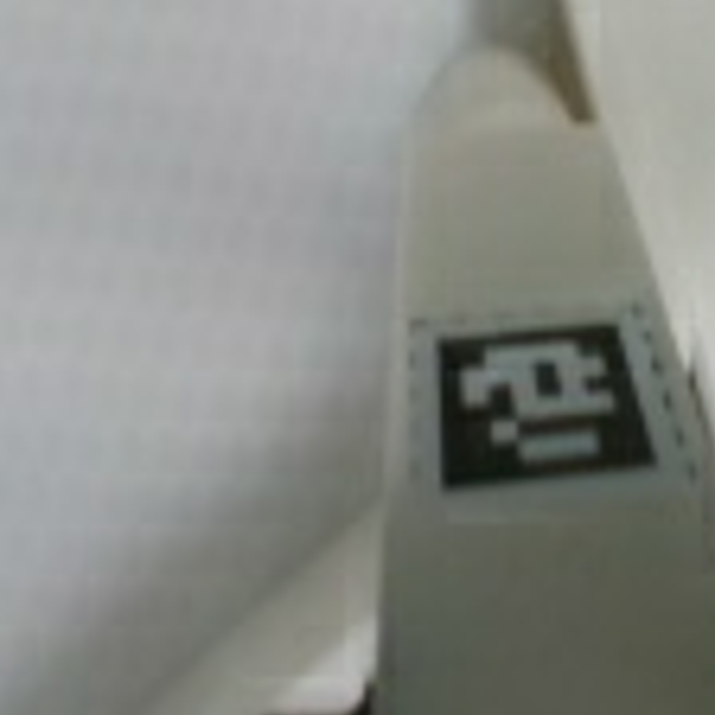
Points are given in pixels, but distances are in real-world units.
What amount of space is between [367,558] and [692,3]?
0.264 ft

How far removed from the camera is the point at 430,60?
17.7 centimetres

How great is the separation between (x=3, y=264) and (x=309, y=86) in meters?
0.056

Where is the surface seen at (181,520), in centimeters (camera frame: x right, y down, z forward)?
(-3.2, 1.7, 19.7)

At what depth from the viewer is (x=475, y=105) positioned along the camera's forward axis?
168mm

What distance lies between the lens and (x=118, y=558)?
7.82 inches

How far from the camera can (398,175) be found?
18.2 centimetres

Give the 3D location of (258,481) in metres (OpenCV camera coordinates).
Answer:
(-0.018, 0.013, 0.195)

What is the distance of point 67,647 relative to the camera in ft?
0.665

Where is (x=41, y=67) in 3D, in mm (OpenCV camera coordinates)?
(-53, -28, 181)

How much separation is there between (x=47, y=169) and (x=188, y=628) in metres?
0.055

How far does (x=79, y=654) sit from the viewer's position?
0.665 feet

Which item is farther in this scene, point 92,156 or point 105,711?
point 105,711

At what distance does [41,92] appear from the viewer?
0.182 metres

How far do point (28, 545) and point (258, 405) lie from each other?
0.146 ft

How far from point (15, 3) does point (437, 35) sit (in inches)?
2.79

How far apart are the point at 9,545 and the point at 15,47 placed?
0.172 ft

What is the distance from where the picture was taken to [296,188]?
183mm

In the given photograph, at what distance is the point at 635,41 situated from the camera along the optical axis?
15.0 centimetres
